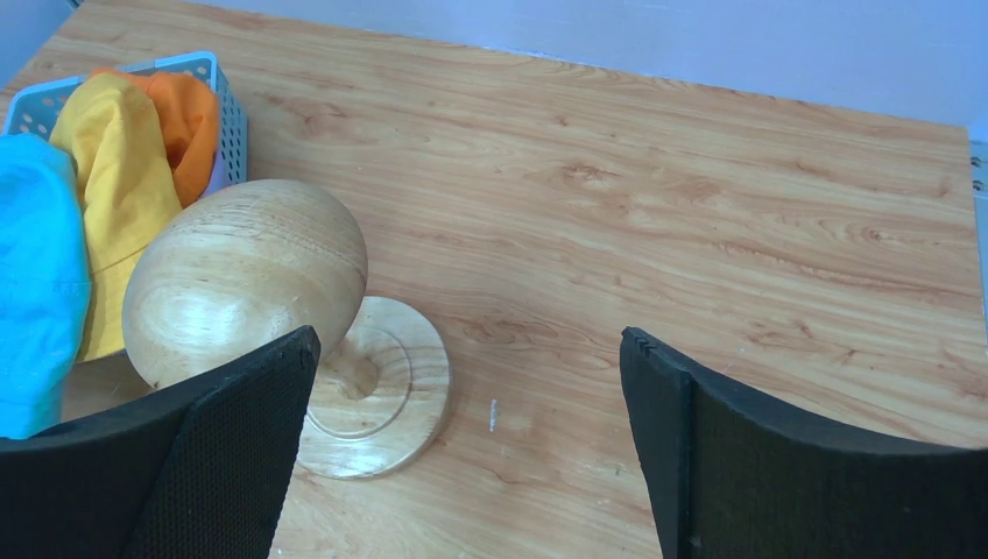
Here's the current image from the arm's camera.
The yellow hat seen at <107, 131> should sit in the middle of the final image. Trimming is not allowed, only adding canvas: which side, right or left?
Left

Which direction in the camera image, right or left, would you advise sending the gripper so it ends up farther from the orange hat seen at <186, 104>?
Right

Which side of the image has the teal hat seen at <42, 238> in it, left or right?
Left

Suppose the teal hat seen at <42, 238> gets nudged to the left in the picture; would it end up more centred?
No

